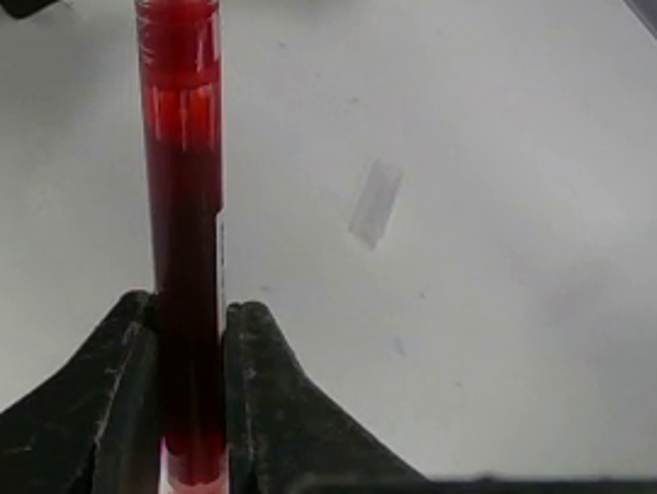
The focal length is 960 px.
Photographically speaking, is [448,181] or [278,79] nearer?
[278,79]

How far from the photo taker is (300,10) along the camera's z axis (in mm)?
466

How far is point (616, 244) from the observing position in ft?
1.73

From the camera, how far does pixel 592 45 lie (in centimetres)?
61.1

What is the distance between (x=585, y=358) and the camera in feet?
1.54

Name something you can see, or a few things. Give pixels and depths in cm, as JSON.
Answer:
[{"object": "red pen", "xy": [178, 103], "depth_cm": 11.2}]

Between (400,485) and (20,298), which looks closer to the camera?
(400,485)

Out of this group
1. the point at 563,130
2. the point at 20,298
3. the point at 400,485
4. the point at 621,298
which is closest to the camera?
the point at 400,485

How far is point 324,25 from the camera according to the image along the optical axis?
1.548 feet

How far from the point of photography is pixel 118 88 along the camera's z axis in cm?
38.0

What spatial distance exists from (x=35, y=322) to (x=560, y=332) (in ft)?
0.85

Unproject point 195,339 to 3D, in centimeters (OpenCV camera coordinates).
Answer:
(-1.8, 1.2, 12.8)

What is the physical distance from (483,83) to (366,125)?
10.1 centimetres

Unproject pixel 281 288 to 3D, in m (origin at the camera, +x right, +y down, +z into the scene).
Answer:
(-0.020, 0.016, 0.382)

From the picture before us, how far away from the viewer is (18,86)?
35.3cm

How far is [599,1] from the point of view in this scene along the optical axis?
64.3 cm

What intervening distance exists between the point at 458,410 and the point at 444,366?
19 mm

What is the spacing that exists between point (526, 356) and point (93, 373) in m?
0.36
